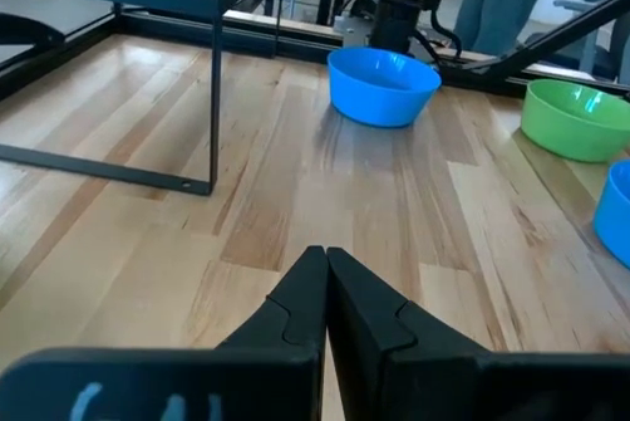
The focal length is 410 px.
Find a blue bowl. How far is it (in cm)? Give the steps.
Location: (379, 101)
Endpoints: (331, 76), (428, 100)
Span in pixels = sqrt((428 - 331)^2 + (100 - 76)^2) = 100 px
True span ≈ 10.1 cm
Depth = focal length * true span / span in pixels = 410 * 10.1 / 100 = 41.4 cm
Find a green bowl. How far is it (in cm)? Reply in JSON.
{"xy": [582, 123], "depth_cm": 38.9}
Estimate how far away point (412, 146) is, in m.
0.396
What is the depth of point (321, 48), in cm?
54.0
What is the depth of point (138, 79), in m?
0.431
